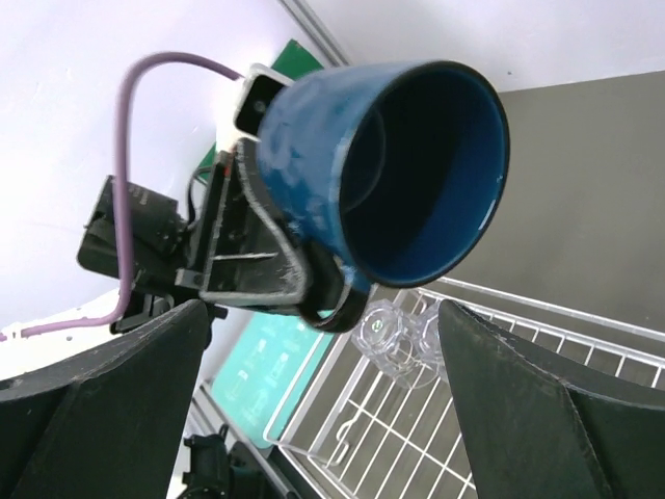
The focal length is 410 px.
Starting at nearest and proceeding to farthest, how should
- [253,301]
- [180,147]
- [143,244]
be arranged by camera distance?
[253,301] → [143,244] → [180,147]

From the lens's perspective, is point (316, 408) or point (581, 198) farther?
point (316, 408)

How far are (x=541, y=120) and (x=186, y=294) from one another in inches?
23.27

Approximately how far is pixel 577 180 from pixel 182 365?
56.9cm

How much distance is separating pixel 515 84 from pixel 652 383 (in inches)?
20.66

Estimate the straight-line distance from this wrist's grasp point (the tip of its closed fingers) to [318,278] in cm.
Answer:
4.3

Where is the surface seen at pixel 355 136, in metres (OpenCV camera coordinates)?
(0.008, -0.038, 0.133)

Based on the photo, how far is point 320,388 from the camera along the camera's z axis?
25.05 inches

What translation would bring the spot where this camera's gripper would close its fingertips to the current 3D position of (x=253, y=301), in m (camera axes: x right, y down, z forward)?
(-0.037, 0.005, 0.059)

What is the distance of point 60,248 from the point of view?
677 millimetres

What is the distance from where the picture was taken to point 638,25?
512mm

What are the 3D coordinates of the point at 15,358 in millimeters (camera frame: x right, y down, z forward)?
(-259, 86, 328)

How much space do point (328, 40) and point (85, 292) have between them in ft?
2.24

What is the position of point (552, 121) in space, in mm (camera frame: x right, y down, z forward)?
(336, -201, 616)

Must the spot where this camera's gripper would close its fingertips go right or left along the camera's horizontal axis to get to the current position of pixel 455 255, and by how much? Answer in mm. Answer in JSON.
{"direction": "right", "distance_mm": 56}

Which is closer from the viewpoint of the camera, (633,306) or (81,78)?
(633,306)

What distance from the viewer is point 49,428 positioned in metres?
0.07

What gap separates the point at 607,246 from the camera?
1.522ft

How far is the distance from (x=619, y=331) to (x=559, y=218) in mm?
165

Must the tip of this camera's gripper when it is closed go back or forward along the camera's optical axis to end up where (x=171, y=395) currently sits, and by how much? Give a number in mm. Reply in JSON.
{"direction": "back", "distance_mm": 34}

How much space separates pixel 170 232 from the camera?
0.30 m

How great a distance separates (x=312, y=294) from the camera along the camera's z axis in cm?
19.0

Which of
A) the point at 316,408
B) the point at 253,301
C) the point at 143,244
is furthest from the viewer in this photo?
the point at 316,408

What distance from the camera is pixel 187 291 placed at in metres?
0.32

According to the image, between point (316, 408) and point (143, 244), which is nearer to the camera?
point (143, 244)

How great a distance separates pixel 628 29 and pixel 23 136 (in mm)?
874

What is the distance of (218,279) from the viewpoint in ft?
0.76
